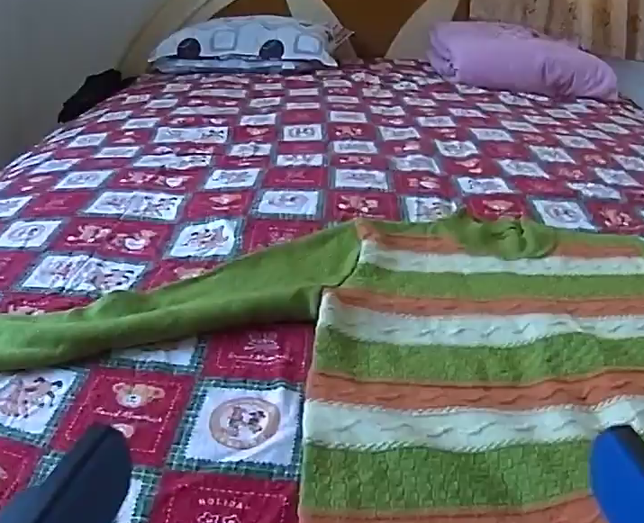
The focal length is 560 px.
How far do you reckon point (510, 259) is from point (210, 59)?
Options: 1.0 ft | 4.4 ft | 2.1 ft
4.4 ft
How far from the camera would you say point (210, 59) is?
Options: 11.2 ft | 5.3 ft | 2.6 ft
5.3 ft
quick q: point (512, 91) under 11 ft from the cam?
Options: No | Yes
Yes
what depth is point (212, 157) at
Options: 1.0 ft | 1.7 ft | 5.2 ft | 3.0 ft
3.0 ft
